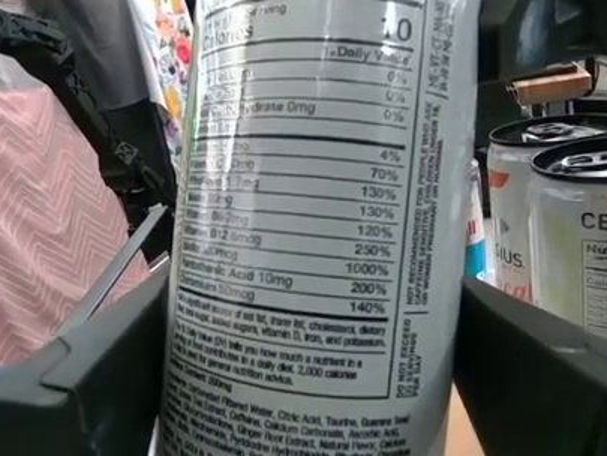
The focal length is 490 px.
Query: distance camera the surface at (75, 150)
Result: Its depth is about 0.945 m.
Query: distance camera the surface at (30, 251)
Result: Its depth is about 0.877 m.
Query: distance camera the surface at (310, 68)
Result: Its depth is about 0.072 m.
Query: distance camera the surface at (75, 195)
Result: Its depth is about 0.950 m.
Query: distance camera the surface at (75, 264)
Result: Its depth is about 0.949 m.
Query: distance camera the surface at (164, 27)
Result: Its depth is about 1.124 m.
